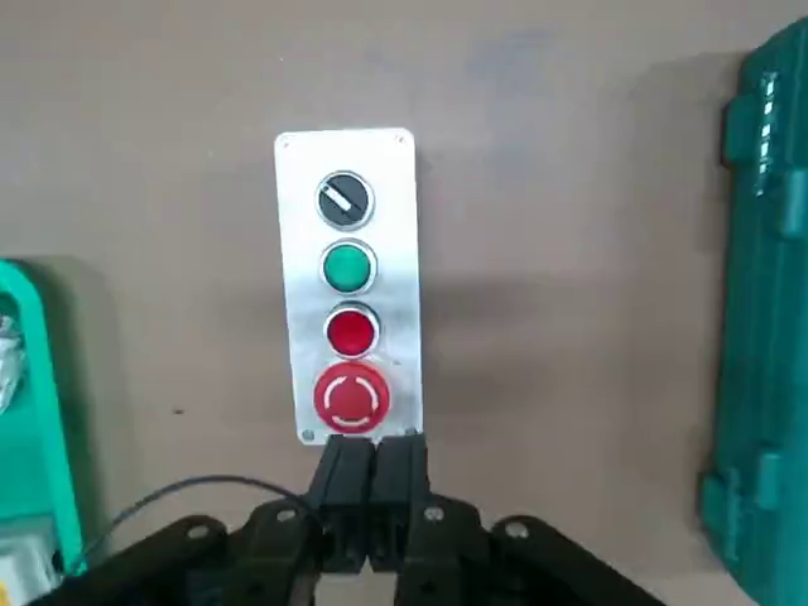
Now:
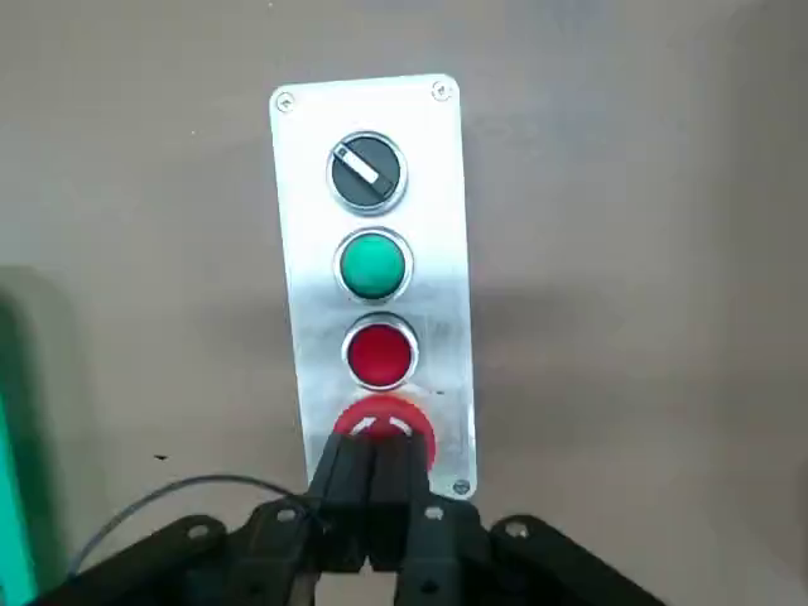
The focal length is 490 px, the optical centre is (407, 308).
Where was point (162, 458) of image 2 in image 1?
[179, 413]
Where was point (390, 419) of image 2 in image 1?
[357, 379]
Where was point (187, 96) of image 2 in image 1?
[206, 124]
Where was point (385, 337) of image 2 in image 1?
[355, 319]
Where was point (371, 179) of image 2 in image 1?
[347, 207]
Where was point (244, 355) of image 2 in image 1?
[247, 332]
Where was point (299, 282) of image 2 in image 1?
[292, 278]
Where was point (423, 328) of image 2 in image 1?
[384, 314]
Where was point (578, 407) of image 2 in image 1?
[513, 380]
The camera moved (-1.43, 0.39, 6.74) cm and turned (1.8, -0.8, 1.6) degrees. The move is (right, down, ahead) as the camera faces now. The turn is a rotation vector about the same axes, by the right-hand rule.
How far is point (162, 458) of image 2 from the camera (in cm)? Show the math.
Match in image 1: (179, 413)
Lens distortion: small
With the camera's turn undone = (179, 413) rotated by (-1.8, 0.8, -1.6) degrees = (189, 435)
Shift in x = 189 - 162 = 27 px
Pixels from centre = 189 - 407 = -218 px
Depth = (focal length · move right - pixels from centre · move ahead) / shift = (490 · (-1.43) - (-218) · 6.74) / 27 = (-700.7 - (-1469.32)) / 27 = 768.62 / 27 = 28.5 cm
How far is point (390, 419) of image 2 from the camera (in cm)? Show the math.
Match in image 1: (357, 379)
Lens distortion: small
With the camera's turn undone = (357, 379) rotated by (-1.8, 0.8, -1.6) degrees = (366, 396)
Shift in x = 366 - 390 = -24 px
Pixels from centre = 366 - 407 = -41 px
Depth = (focal length · move right - pixels from centre · move ahead) / shift = (490 · (-1.43) - (-41) · 6.74) / (-24) = (-700.7 - (-276.34)) / (-24) = -424.36 / (-24) = 17.7 cm
